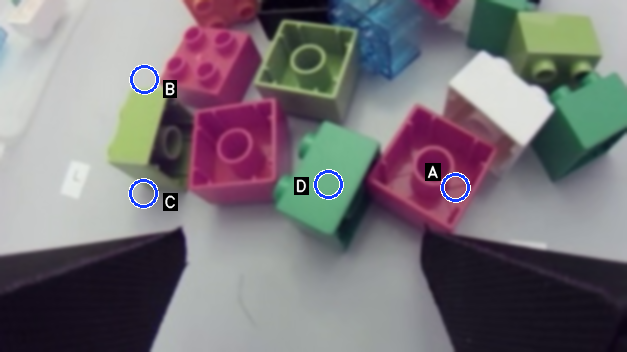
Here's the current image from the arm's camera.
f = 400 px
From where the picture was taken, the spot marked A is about 12.8 centimeters away.
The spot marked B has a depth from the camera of 18.7 centimeters.
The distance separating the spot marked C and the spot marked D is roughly 9.2 centimeters.
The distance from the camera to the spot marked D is 11.7 centimeters.
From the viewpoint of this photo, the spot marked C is 16.5 centimeters away.
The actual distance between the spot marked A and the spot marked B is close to 15.3 centimeters.
